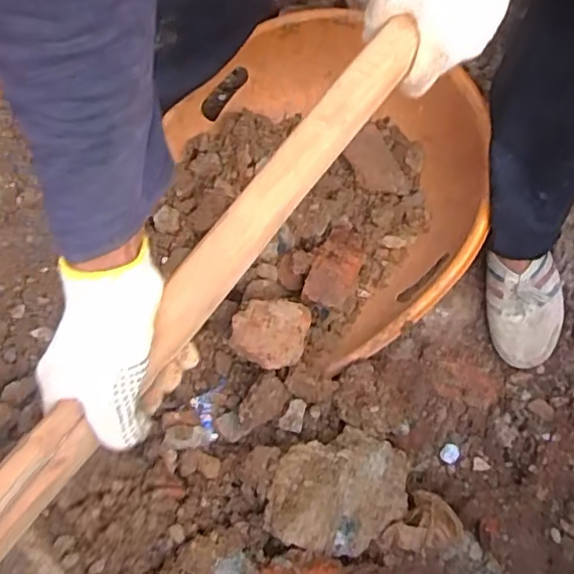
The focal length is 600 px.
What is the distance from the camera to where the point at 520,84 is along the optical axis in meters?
0.611

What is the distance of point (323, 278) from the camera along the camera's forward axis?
2.351 ft

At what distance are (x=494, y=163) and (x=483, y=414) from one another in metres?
0.342

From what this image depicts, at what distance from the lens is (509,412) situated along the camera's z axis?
31.64 inches

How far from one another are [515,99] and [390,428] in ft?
1.290

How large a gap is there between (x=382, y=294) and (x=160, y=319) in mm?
444

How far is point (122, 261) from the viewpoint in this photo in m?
0.373

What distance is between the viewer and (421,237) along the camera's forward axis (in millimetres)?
827

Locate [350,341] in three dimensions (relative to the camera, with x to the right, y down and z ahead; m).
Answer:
(0.081, 0.070, 0.763)

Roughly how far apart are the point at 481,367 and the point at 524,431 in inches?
3.89

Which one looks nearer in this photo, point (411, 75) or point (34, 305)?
point (411, 75)

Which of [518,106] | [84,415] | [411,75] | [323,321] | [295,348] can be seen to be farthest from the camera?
[323,321]

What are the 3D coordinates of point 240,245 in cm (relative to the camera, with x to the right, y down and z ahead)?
(-3.3, -2.9, 42.2)

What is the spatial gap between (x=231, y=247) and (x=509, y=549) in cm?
55.7

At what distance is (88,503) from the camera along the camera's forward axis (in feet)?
1.917

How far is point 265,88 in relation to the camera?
0.857 meters

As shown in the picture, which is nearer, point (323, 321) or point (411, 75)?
point (411, 75)

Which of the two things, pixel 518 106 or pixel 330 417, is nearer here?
pixel 518 106

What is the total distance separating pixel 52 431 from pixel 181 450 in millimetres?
284

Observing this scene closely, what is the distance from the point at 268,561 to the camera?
23.89 inches

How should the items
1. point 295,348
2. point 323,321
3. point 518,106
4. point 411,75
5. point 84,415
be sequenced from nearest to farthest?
point 84,415 → point 411,75 → point 518,106 → point 295,348 → point 323,321

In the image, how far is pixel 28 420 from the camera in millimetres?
723

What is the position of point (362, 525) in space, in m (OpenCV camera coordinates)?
(0.082, 0.261, 0.657)
